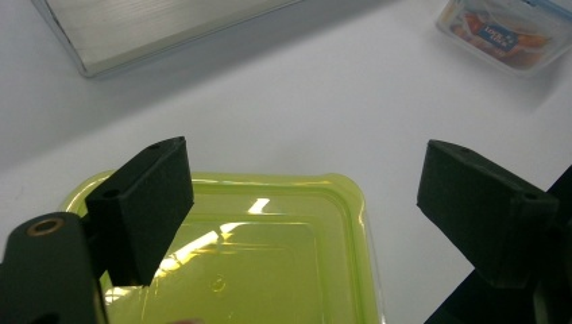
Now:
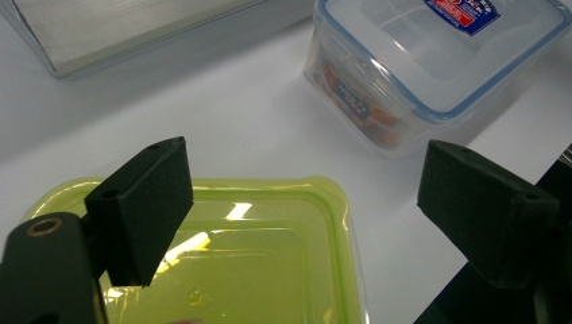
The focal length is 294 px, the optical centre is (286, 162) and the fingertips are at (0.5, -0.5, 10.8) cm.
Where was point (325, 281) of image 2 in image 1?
[341, 276]
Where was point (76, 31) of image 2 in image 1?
[105, 34]
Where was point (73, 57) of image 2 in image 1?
[103, 58]
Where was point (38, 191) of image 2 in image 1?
[70, 183]
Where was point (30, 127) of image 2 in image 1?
[61, 123]
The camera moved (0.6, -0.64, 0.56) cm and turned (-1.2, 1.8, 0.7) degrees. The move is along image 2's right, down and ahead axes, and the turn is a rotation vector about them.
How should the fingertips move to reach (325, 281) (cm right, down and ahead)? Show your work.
In image 1: (341, 276)
Lens distortion: small
With the camera's turn undone = (341, 276) rotated by (1.2, -1.8, -0.7) degrees = (332, 268)
Shift in y = 268 - 281 = -13 px
Pixels from centre = 268 - 162 = 106 px
Depth = (focal length * move down - pixels from centre * move ahead) / shift = (294 * (-0.64) - 106 * 0.56) / (-13) = (-188.16 - 59.36) / (-13) = -247.52 / (-13) = 19.0 cm
Right of the camera = (x - centre x) * depth / focal length = (325 - 286) * 19.0 / 294 = 2.5 cm
Down from the camera = (y - centre y) * depth / focal length = (281 - 162) * 19.0 / 294 = 7.7 cm
From the fingertips = (right, down, depth) - fingertips = (2.5, 7.7, 19.0) - (0.5, -0.5, 10.8) = (2.0, 8.2, 8.2) cm
If I closed now, would that point be between the fingertips? no
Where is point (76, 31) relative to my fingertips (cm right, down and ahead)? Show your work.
In image 1: (105, 34)
Lens distortion: small
With the camera's turn undone = (105, 34) rotated by (1.2, -1.8, -0.7) degrees = (89, 26)
Shift in x = 89 - 76 = 13 px
Pixels from centre = 89 - 286 = -197 px
Depth = (focal length * move right - pixels from centre * move ahead) / shift = (294 * 0.6 - (-197) * 0.56) / 13 = (176.4 - (-110.32)) / 13 = 286.72 / 13 = 22.1 cm
Right of the camera ≈ -16.0 cm
Down from the camera ≈ -9.9 cm
From the fingertips = (right, down, depth) - fingertips = (-16.0, -9.9, 22.1) - (0.5, -0.5, 10.8) = (-16.5, -9.4, 11.3) cm
If I closed now, would that point be between the fingertips? no
